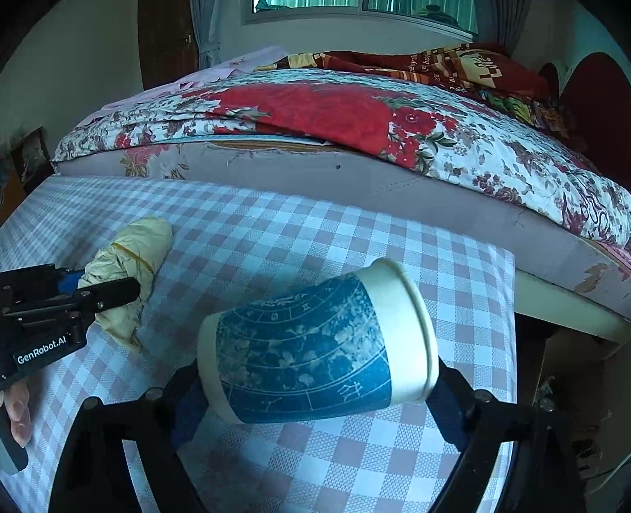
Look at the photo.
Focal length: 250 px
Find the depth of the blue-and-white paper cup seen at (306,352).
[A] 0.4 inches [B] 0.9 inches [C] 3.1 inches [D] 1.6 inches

C

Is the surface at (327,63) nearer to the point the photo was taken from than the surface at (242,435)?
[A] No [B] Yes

A

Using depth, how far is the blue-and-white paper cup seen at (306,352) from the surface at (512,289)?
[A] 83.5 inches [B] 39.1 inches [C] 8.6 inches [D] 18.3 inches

C

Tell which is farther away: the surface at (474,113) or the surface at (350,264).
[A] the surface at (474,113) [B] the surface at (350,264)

A

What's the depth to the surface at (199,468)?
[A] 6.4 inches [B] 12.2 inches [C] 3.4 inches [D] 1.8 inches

C

